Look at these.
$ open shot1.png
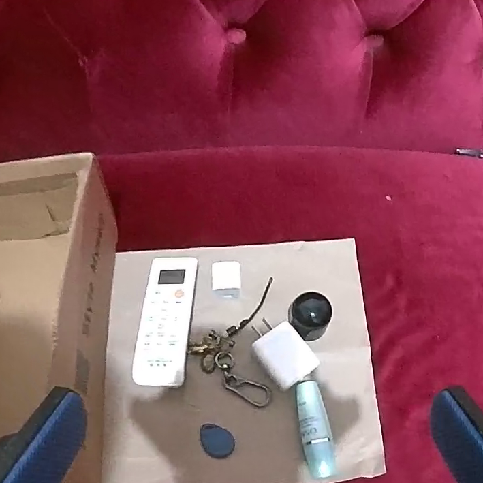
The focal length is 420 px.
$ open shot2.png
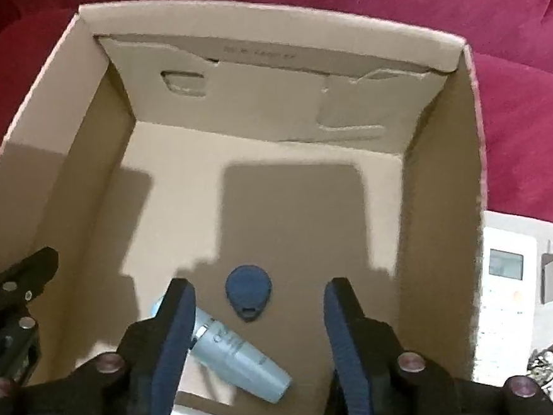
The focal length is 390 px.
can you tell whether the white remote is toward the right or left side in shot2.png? right
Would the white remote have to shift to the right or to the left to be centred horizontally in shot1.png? right
